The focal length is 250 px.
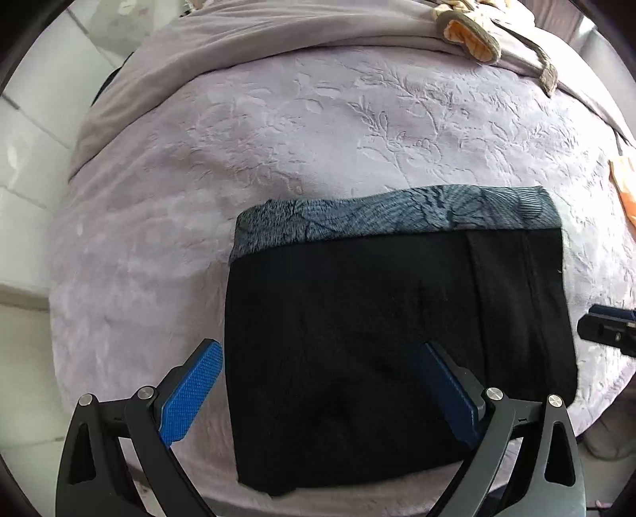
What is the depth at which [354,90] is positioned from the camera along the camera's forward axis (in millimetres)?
243

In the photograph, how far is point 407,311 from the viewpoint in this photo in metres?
0.14

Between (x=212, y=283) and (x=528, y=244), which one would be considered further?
(x=212, y=283)

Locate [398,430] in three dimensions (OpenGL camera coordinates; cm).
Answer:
(5.0, -9.9, -12.4)

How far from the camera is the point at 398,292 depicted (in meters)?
0.15

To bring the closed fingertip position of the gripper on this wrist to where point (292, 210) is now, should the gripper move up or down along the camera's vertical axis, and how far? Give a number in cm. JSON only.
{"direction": "up", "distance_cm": 7.6}

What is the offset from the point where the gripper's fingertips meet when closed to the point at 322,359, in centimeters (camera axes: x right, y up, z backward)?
(0.3, -1.8, -1.1)

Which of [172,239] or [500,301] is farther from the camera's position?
[172,239]

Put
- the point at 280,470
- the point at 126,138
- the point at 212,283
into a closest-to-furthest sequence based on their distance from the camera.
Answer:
the point at 280,470 → the point at 212,283 → the point at 126,138

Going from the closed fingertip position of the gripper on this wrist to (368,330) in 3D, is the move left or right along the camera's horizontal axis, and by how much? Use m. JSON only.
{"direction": "right", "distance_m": 0.031}

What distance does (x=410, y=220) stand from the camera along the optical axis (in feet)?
0.49

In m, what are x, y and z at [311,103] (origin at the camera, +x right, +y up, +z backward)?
(-0.008, 0.200, -0.244)

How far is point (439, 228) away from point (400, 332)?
2.89 inches

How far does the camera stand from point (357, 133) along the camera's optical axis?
231mm

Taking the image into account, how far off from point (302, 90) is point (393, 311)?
283mm

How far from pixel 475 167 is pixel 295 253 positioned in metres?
0.22

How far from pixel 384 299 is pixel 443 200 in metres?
0.08

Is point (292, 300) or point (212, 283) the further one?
point (212, 283)

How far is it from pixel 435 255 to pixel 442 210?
0.103 ft

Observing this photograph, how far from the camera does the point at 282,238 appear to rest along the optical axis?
0.15m

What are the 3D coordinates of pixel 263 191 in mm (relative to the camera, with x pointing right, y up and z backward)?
(-53, 77, -227)

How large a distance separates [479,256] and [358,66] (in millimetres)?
303

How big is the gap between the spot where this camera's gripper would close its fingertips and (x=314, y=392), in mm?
39

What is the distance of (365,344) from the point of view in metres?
0.14

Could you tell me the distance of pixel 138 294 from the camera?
0.737 ft

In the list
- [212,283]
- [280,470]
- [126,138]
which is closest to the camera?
[280,470]

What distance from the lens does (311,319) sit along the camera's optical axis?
14.7 cm
